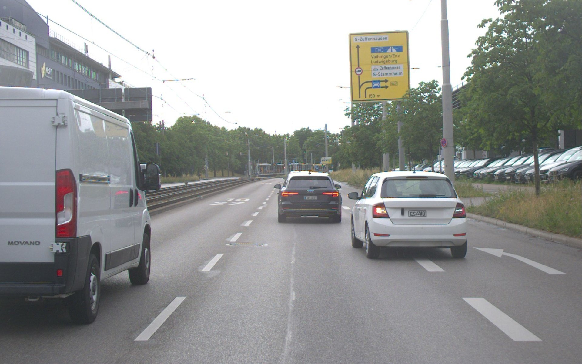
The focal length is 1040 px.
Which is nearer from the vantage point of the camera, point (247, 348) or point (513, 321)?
point (247, 348)

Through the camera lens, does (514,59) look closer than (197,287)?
No

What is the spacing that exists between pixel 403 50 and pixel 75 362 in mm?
49698

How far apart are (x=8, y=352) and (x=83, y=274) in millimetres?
920

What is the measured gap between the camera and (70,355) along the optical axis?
27.7ft

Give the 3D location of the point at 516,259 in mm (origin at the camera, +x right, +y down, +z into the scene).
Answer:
(3741, 1328, 17060)

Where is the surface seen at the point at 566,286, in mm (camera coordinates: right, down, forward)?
(3519, 1366, 13173)

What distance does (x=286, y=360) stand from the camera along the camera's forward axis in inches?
324

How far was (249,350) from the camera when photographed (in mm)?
8685

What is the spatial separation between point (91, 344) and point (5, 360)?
84 cm

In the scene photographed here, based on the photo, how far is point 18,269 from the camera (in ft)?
27.8

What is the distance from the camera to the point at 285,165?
91.1ft

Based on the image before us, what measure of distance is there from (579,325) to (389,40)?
4744cm

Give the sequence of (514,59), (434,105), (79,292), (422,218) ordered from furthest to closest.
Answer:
(434,105) → (514,59) → (422,218) → (79,292)

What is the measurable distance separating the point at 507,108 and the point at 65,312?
882 inches

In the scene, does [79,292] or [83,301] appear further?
[83,301]

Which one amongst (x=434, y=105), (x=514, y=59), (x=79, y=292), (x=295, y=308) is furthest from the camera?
(x=434, y=105)

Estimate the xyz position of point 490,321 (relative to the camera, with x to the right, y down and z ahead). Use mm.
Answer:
(1993, 1402, 10265)

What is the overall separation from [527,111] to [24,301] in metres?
23.0

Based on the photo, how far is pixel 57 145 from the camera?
8431 mm

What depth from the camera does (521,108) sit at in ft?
96.0

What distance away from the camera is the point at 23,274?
8.43m

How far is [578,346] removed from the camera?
8875 millimetres
